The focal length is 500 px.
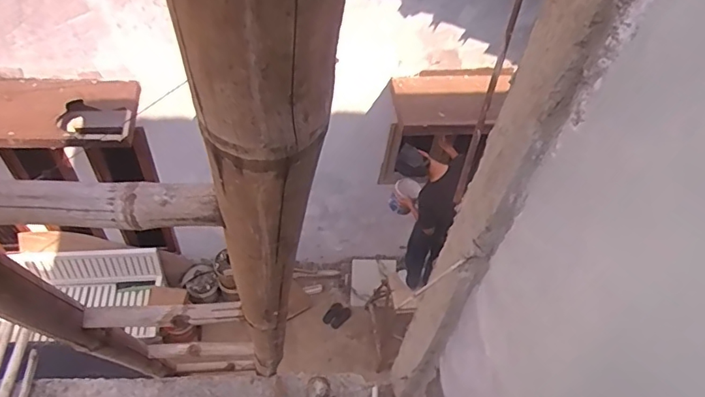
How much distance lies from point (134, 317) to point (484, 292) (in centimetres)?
59.9

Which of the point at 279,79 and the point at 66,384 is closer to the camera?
the point at 279,79

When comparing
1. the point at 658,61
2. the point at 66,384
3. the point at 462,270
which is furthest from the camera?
the point at 66,384

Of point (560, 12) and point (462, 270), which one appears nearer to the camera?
point (560, 12)

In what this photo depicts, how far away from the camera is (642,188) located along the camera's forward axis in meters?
0.52

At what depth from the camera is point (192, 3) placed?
0.16 meters

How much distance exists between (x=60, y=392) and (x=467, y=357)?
125.0cm

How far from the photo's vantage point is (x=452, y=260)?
0.95 m

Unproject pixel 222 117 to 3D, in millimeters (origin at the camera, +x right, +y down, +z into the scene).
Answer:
(-57, -35, 213)

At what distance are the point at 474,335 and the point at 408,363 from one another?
43.9 centimetres

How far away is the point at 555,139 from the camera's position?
65.4cm

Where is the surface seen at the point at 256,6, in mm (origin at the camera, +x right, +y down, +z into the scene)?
(-30, -58, 150)

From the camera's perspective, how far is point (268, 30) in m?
0.16

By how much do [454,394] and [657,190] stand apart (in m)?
0.74

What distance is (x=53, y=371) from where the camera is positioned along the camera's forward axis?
154.2cm

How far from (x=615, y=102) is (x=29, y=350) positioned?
170.9 cm

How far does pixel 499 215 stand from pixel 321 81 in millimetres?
635

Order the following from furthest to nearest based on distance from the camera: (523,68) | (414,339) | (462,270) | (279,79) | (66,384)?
(66,384) → (414,339) → (462,270) → (523,68) → (279,79)

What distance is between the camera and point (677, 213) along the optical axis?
0.48 metres

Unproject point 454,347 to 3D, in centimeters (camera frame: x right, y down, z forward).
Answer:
(21.6, 32.3, 109.9)

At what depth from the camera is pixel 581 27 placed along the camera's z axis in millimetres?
552

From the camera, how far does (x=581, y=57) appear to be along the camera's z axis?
22.48 inches

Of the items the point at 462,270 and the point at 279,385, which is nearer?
the point at 462,270
